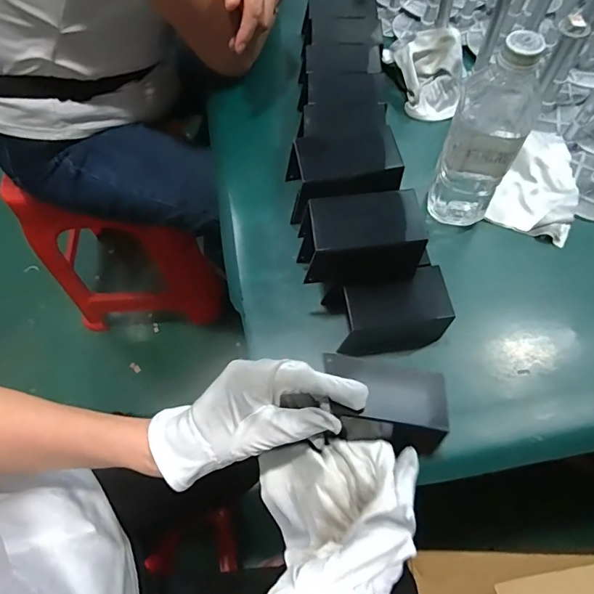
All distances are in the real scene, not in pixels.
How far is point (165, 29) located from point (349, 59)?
299mm

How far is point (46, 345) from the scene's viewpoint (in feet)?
3.846

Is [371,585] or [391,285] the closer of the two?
[371,585]

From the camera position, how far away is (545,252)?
48.5cm

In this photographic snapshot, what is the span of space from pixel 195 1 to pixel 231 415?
46.1cm

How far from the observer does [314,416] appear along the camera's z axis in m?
0.338

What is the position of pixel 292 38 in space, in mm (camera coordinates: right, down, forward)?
(-7, -403, 680)

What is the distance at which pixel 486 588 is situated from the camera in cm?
65.3

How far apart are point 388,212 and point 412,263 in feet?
0.169

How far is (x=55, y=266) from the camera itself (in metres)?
1.030

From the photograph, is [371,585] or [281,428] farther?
[281,428]

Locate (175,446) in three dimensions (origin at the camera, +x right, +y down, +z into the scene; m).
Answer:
(-0.094, 0.116, 0.338)

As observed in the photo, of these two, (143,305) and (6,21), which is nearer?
(6,21)

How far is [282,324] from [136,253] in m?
1.004

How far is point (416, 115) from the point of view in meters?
0.574

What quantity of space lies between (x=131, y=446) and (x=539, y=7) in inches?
25.36

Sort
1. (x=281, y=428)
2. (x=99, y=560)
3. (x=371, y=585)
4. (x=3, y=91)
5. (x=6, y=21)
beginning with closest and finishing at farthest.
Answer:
(x=371, y=585) < (x=281, y=428) < (x=99, y=560) < (x=6, y=21) < (x=3, y=91)

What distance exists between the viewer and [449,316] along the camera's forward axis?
38.9cm

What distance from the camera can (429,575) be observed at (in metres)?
0.692

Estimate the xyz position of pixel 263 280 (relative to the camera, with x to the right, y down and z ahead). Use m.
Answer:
(-0.037, -0.018, 0.474)

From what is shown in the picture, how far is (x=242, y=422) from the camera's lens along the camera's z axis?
33.4 cm

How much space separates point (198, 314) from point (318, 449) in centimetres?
87.8

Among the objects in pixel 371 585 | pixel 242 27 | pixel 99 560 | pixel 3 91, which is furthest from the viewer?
pixel 3 91
